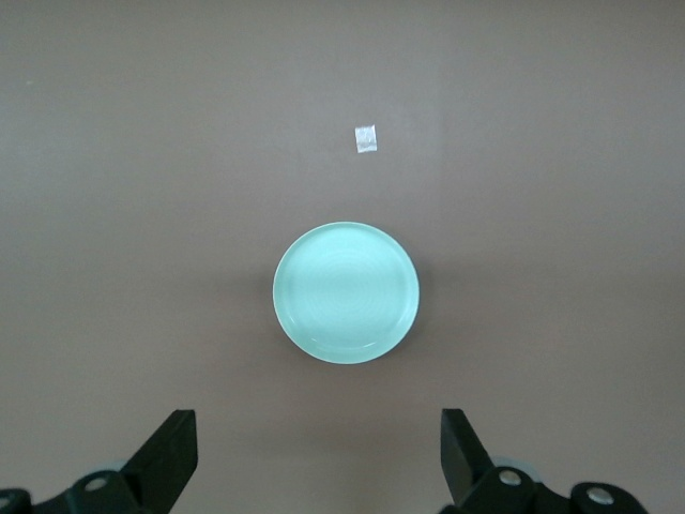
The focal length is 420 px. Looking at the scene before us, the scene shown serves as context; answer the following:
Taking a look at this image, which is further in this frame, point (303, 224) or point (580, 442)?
point (580, 442)

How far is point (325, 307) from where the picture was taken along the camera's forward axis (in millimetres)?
543

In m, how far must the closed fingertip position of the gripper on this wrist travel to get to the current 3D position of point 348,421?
0.438

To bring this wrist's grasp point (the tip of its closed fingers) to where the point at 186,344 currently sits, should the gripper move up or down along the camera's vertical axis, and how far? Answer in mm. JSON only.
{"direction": "down", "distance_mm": 50}

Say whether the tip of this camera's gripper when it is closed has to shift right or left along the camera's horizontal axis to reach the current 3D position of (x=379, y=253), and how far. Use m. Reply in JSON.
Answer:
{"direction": "right", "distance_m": 0.053}

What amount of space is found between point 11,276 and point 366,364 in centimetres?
49.0

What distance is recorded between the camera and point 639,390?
0.554 metres

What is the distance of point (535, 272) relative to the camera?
20.88 inches

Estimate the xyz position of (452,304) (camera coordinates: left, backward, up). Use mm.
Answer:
(-139, -541, -56)

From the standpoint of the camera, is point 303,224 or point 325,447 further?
point 325,447

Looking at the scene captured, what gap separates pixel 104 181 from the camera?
1.723ft

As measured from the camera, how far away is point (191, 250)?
53.7 centimetres

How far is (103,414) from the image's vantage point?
0.581m

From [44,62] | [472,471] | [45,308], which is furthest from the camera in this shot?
[45,308]

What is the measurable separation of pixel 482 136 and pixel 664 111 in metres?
0.217

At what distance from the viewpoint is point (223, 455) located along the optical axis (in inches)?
23.09

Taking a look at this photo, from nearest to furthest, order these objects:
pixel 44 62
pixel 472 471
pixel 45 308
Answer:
1. pixel 472 471
2. pixel 44 62
3. pixel 45 308

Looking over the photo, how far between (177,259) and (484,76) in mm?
446

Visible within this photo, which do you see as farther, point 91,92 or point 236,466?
point 236,466

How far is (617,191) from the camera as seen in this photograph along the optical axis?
1.674 ft

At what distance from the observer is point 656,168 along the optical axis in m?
0.505

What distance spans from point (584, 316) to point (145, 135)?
0.608m

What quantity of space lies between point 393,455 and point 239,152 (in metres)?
0.458

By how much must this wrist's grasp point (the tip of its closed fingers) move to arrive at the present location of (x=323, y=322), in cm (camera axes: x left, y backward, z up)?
(1.9, -38.2, -1.8)

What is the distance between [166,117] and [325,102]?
0.651 ft

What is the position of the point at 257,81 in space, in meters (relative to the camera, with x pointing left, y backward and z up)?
(0.107, -0.500, 0.217)

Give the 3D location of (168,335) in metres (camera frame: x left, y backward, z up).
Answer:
(0.240, -0.558, -0.100)
